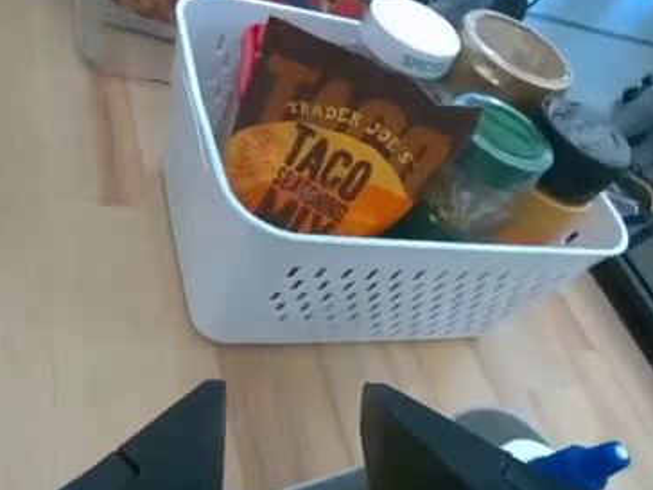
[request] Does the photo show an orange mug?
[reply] no
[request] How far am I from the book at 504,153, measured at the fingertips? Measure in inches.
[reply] no book in view
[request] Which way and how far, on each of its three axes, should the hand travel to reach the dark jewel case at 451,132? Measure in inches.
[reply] not in frame
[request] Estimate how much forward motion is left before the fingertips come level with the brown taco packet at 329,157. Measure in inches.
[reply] 5.3 inches
